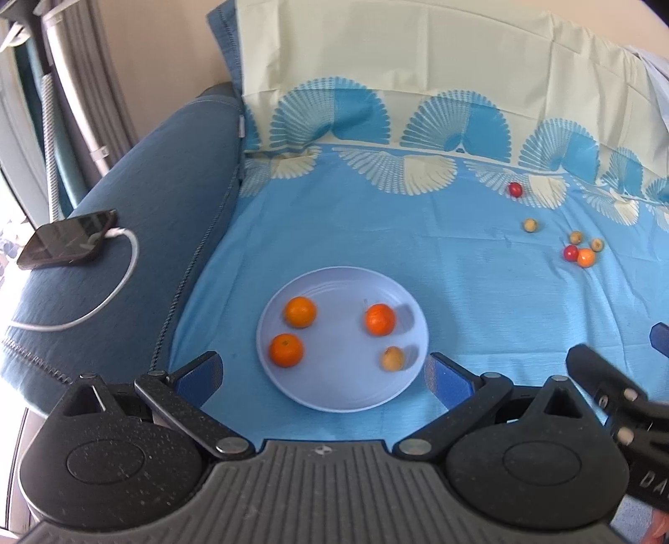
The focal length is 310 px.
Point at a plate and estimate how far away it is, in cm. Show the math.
Pixel: (340, 375)
Endpoints: (256, 339), (427, 339)
Size in pixels = 427 − 256 = 171 px
Physical size ≈ 19.6 cm
Distance = focal length × physical size / size in pixels = 310 × 19.6 / 171 = 35.5 cm
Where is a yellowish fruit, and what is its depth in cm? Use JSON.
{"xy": [393, 355], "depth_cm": 32.4}
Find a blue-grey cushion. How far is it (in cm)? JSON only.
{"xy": [172, 189], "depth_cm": 38.3}
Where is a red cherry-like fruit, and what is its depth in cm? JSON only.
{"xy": [570, 252], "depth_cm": 42.1}
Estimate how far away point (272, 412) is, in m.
0.31
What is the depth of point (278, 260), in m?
0.45
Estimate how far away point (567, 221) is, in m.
0.49
